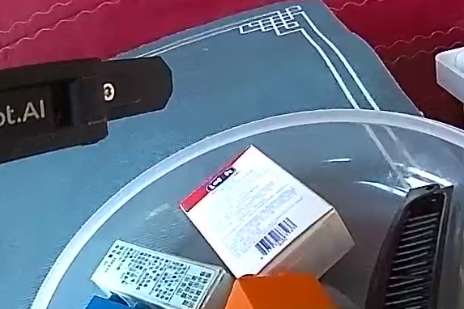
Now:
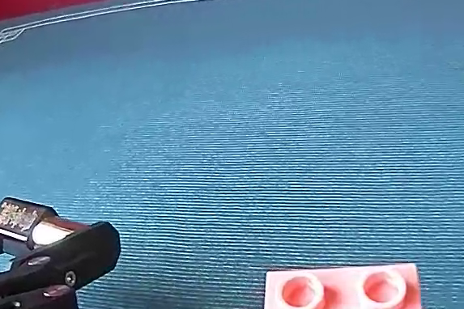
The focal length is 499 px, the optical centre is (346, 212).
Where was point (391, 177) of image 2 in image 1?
[37, 249]
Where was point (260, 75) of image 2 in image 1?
out of view
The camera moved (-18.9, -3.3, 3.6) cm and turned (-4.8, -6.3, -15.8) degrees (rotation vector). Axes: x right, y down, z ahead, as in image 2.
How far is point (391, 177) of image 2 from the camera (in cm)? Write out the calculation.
In image 1: (37, 249)
Lens distortion: too large to triangulate
Estimated depth ≈ 26.2 cm
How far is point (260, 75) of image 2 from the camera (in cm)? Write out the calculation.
In image 1: out of view, so can't triangulate
Estimated depth ≈ 34.8 cm
